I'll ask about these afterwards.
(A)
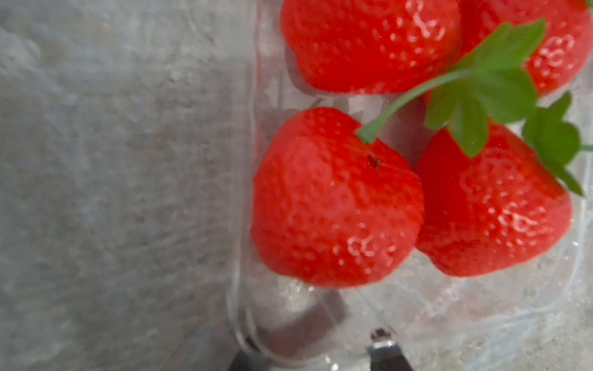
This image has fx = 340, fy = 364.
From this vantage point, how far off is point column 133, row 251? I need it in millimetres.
88mm.
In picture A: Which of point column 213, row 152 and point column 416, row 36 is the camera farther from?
Point column 213, row 152.
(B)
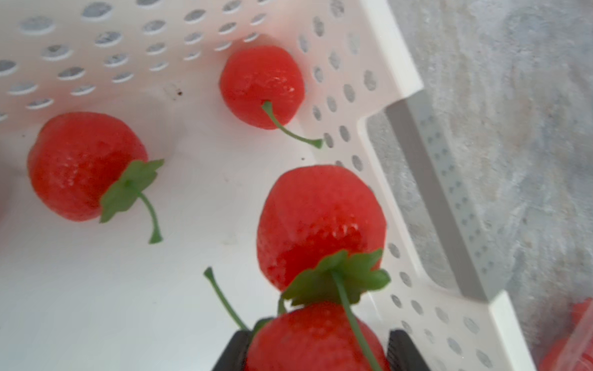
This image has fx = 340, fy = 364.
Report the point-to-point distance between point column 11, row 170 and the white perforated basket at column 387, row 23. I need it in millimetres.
160mm.
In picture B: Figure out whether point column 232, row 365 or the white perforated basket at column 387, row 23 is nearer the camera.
Point column 232, row 365.
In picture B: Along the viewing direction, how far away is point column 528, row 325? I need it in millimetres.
245mm.
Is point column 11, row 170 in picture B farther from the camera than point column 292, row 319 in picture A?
Yes.
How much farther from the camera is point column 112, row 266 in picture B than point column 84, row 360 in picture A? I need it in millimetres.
67mm.
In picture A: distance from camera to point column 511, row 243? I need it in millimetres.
88mm.
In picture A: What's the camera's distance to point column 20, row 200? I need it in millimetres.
79mm.
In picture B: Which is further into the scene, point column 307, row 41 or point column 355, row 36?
Point column 307, row 41.
